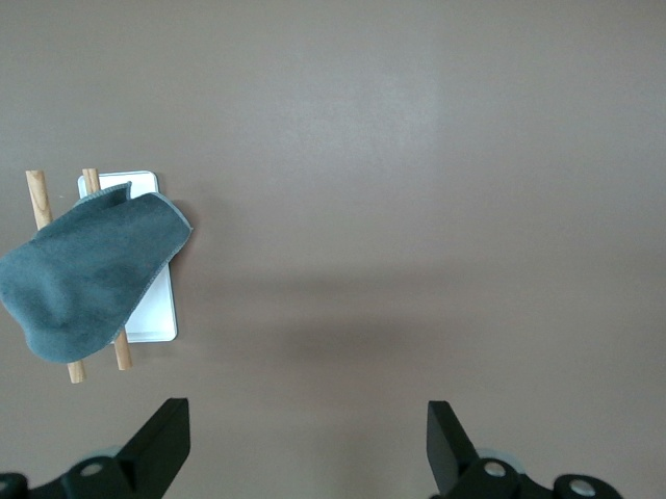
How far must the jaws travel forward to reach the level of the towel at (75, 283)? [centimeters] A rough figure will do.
27 cm
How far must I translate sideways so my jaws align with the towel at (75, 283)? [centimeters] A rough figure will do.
28 cm left
